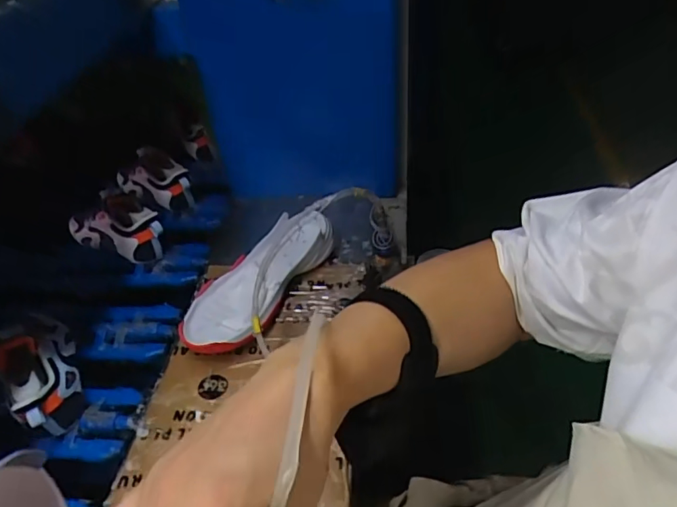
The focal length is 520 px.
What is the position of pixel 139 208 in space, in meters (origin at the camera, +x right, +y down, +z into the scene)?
(-0.285, -0.065, 0.740)

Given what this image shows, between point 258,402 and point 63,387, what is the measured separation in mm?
403

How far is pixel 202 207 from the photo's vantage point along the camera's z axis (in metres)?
0.865

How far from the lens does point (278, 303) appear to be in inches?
25.25

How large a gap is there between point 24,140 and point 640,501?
3.224 feet

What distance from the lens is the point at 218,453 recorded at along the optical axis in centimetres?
23.8

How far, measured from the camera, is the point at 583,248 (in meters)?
0.307

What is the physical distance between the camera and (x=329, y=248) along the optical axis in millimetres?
687

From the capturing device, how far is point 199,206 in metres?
0.862

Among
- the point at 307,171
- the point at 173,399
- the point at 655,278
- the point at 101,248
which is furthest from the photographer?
the point at 307,171

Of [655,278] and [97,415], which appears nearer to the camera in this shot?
[655,278]

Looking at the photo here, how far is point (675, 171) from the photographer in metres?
0.274

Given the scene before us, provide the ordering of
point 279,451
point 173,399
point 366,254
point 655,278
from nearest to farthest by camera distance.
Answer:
point 279,451
point 655,278
point 173,399
point 366,254

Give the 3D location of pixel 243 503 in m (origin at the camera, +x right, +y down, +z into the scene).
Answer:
(-0.041, 0.107, 0.220)

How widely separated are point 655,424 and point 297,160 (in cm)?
77.4

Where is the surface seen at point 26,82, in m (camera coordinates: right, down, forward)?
(-0.482, -0.264, 0.797)

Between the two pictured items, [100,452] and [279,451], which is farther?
[100,452]

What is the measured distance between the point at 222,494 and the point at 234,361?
38.1 centimetres

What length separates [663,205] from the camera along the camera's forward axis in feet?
0.885

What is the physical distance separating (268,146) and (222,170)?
9.2cm

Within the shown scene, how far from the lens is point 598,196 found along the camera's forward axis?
34.6cm

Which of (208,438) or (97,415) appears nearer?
(208,438)

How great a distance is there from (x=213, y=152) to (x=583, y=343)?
0.724m
